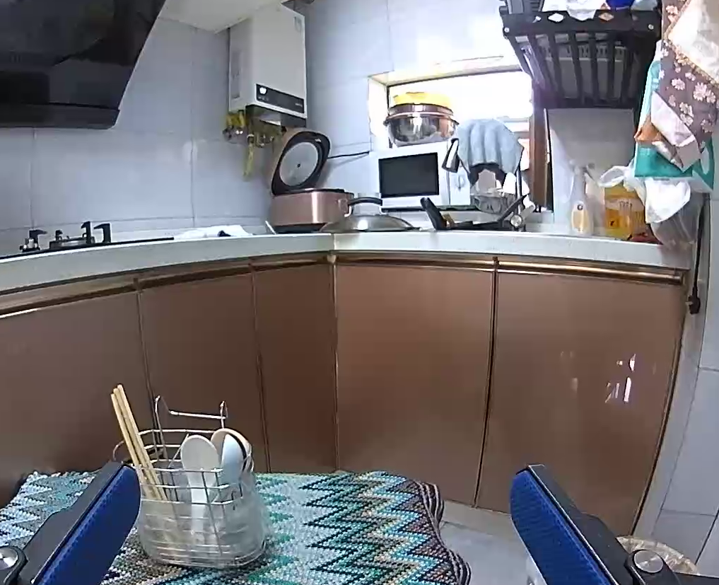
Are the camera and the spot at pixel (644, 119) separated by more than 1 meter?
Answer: No.
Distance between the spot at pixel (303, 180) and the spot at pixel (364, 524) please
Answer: 1.51 meters.
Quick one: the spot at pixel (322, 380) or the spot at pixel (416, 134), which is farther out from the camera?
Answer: The spot at pixel (416, 134).
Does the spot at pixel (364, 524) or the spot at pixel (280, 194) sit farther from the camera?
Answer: The spot at pixel (280, 194).
